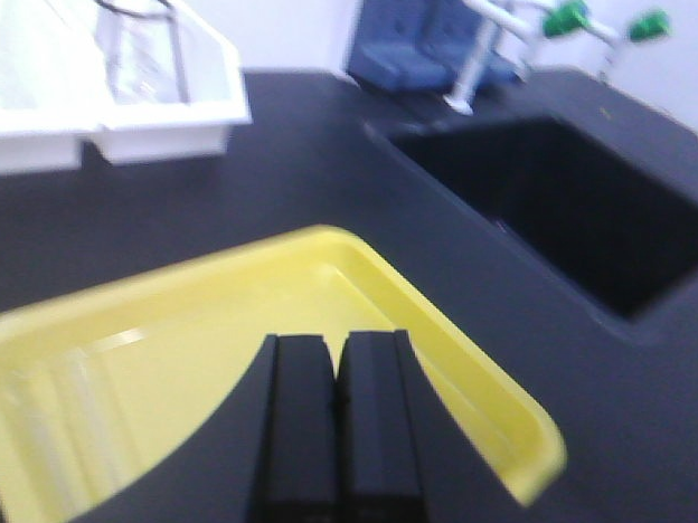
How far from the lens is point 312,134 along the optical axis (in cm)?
73.5

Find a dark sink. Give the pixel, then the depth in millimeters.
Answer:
(569, 202), 1100 millimeters

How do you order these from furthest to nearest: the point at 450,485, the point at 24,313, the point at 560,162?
1. the point at 560,162
2. the point at 24,313
3. the point at 450,485

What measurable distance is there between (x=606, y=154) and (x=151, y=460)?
0.975 m

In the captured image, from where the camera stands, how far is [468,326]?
1.726 feet

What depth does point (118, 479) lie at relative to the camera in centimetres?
32.5

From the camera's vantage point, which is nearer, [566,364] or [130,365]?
[130,365]

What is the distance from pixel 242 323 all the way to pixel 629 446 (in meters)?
0.332

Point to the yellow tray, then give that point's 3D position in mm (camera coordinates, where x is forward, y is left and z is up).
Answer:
(480, 381), at (444, -103, -94)

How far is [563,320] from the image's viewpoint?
580 mm

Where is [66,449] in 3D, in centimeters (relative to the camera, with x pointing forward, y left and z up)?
(32.9, 16.6, -11.1)

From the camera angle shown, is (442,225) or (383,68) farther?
(383,68)

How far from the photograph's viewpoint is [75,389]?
35.7 centimetres

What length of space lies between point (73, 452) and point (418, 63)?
81.9 cm

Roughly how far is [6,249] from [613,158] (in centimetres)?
98.5

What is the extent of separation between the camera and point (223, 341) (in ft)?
1.384

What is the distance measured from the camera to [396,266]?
1.854ft

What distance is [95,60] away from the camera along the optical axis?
49.3 centimetres

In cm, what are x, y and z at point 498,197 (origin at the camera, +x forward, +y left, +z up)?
(116.9, -31.5, 13.6)
